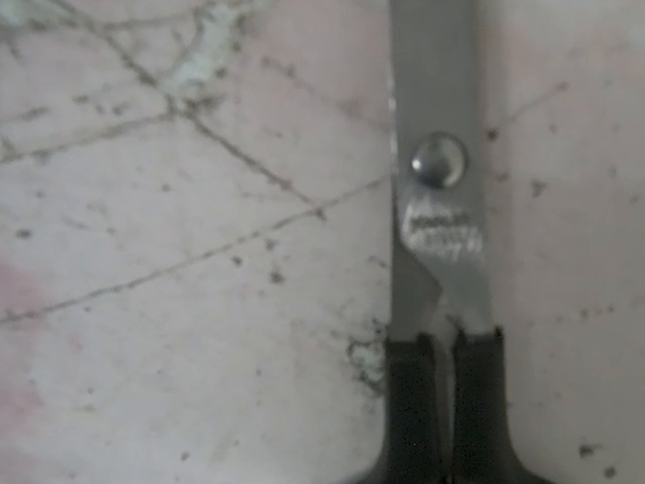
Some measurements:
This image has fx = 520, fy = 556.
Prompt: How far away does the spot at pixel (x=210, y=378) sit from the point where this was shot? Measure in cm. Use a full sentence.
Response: Measured from the camera, the spot at pixel (x=210, y=378) is 8.7 centimetres away.

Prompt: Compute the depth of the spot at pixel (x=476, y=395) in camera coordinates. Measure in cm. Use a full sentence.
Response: The z-distance from the camera to the spot at pixel (x=476, y=395) is 7.3 centimetres.

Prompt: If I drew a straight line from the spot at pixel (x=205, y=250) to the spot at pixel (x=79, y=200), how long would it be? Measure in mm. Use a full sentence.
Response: Taking depth into account, the spot at pixel (x=205, y=250) and the spot at pixel (x=79, y=200) are 17 millimetres apart.

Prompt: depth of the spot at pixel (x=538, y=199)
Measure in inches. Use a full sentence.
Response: The spot at pixel (x=538, y=199) has a depth from the camera of 2.5 inches.

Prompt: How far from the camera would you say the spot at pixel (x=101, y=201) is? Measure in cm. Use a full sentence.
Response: The spot at pixel (x=101, y=201) appears at a camera distance of 7.8 centimetres.

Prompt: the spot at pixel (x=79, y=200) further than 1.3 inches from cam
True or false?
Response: true

